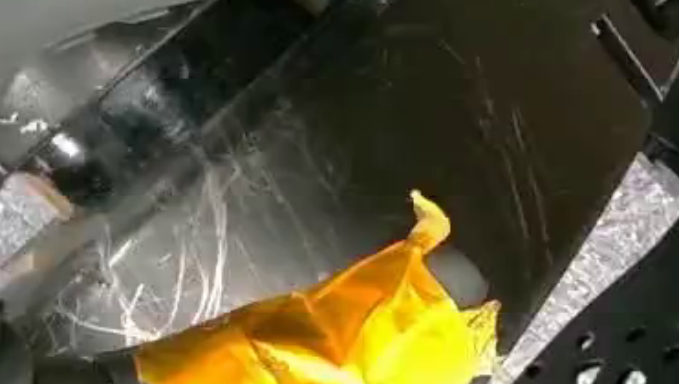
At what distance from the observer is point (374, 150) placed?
18.9cm

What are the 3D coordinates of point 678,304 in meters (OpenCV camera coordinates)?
(0.133, 0.045, 0.294)

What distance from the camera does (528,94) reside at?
212 millimetres

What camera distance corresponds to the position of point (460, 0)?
0.669ft

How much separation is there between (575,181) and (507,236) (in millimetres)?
30

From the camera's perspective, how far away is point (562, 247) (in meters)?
0.21

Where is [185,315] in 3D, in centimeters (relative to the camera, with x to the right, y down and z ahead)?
(-3.2, 2.7, 18.2)

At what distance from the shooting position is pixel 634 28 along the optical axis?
0.24 metres

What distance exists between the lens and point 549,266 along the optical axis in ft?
0.69

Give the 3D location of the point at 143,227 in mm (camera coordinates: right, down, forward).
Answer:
(-41, 7, 180)

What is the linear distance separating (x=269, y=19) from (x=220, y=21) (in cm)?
1.1

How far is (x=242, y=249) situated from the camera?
181 mm

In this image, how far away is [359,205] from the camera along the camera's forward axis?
187mm

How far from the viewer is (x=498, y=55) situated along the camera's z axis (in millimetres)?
208
